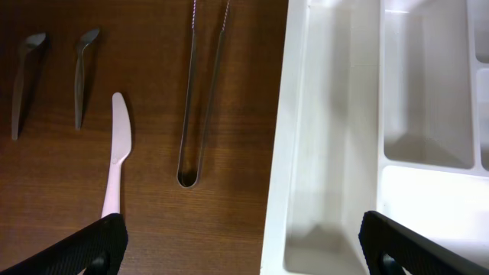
A lid slides in horizontally and hides the pale plastic knife @ [121, 124] only after hiding the silver utensil @ [33, 41]. From which side of the image does it enter: left or right?
Answer:
Left
Starting above the silver utensil @ [33, 41], does the gripper need to move right in the image to reach the pale plastic knife @ [121, 124]?
Answer:
Yes
